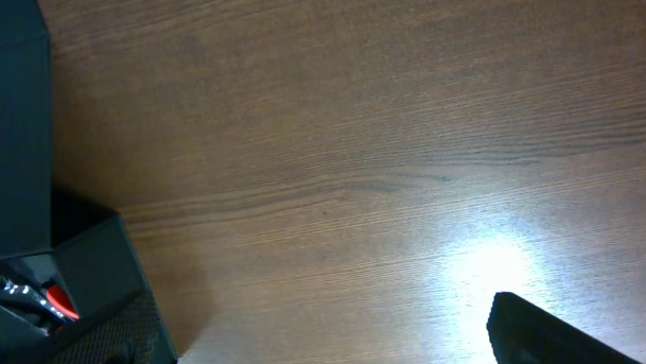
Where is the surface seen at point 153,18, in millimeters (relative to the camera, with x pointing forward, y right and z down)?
(283, -140, -135)

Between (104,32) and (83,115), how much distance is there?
0.249 feet

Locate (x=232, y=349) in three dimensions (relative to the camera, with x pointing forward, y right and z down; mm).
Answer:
(374, -98, 183)

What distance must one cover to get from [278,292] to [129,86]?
0.779ft

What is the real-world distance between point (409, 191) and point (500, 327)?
23.0 centimetres

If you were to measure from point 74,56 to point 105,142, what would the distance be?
0.076 m

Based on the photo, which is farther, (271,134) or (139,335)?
(271,134)

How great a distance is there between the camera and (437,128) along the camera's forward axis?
29.8 centimetres

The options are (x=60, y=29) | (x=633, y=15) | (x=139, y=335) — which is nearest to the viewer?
(x=139, y=335)

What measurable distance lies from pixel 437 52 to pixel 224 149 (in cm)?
20.0

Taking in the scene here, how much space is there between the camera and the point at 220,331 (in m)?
0.367

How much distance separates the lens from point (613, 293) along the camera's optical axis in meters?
0.335

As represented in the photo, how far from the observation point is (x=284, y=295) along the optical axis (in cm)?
35.1

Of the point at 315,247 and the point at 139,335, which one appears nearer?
the point at 139,335

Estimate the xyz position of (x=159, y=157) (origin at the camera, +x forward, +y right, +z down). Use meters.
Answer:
(0.316, -0.150, -0.022)

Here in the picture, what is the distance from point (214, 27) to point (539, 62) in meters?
0.268

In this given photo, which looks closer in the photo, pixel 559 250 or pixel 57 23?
pixel 57 23

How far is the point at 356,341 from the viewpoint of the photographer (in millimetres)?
363

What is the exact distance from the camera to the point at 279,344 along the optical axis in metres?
0.369

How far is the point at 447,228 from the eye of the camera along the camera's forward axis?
323mm

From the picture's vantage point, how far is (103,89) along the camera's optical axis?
0.301 m

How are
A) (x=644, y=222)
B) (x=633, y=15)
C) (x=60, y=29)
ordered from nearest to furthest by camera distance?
(x=633, y=15) → (x=60, y=29) → (x=644, y=222)

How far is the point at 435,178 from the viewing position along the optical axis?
1.019ft
